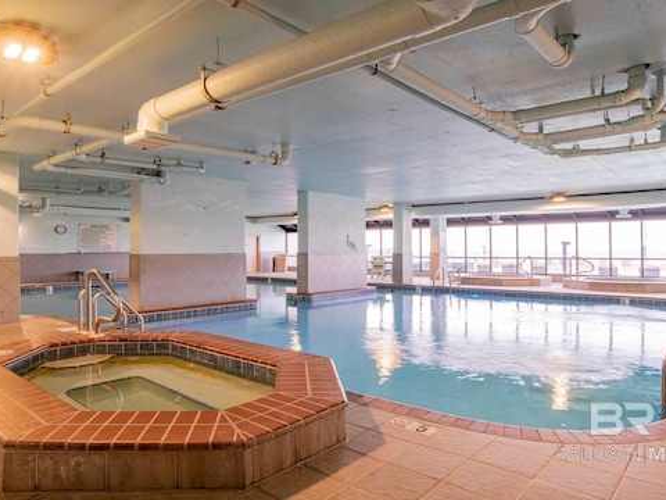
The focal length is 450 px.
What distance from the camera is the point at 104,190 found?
9603 millimetres

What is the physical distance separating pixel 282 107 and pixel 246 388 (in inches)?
108

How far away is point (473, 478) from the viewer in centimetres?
216

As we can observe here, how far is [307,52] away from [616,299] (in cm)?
1115

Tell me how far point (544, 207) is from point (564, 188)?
5.87 ft

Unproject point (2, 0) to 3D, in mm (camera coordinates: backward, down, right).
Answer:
(-2330, -1376, -1827)

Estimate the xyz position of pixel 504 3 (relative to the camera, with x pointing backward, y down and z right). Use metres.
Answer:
(-2.08, -1.10, 0.76)

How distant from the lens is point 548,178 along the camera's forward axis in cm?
967

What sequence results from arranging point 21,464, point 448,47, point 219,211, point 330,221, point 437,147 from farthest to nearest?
1. point 330,221
2. point 219,211
3. point 437,147
4. point 448,47
5. point 21,464

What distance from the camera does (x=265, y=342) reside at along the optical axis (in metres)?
6.60

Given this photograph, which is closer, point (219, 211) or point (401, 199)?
point (219, 211)

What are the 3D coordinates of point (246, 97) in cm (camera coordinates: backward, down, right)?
(-315, -108, -62)

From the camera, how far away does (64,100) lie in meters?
4.01

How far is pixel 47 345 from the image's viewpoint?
3744 mm

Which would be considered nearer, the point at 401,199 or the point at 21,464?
the point at 21,464

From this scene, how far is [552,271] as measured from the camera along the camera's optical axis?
2019 cm

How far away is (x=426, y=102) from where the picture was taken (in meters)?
4.28

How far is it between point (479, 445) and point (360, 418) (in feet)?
2.32

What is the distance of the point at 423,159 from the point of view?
734cm

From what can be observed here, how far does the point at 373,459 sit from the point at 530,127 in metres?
4.54

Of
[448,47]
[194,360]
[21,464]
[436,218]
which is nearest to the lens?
[21,464]

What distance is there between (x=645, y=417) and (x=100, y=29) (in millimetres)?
5046

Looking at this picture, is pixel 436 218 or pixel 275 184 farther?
pixel 436 218
